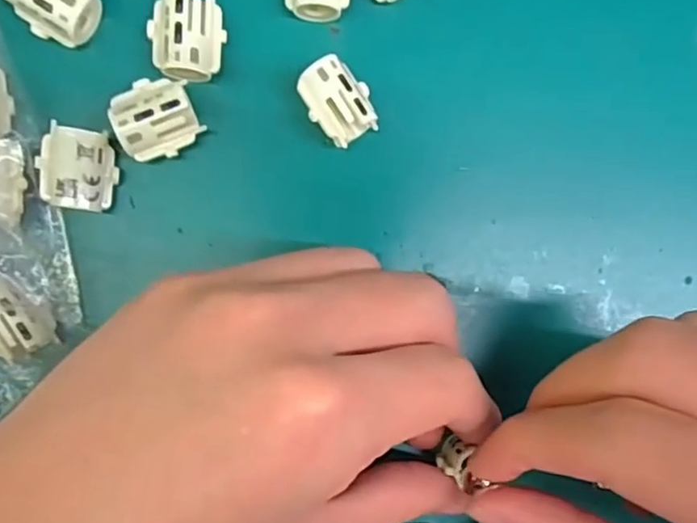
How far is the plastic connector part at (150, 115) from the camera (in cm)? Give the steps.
Opposite edges: (115, 138), (190, 99)
Physical size ≈ 2.4 cm
Size in pixels = √((190 - 115)² + (138 - 99)²) = 85 px
Focal length ≈ 630 px
Depth = focal length × physical size / size in pixels = 630 × 2.4 / 85 = 17.8 cm
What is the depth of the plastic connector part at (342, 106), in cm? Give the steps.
Opposite edges: (314, 61), (360, 138)
Physical size ≈ 2.6 cm
Size in pixels = √((360 - 314)² + (138 - 61)²) = 90 px
Depth = focal length × physical size / size in pixels = 630 × 2.6 / 90 = 18.2 cm
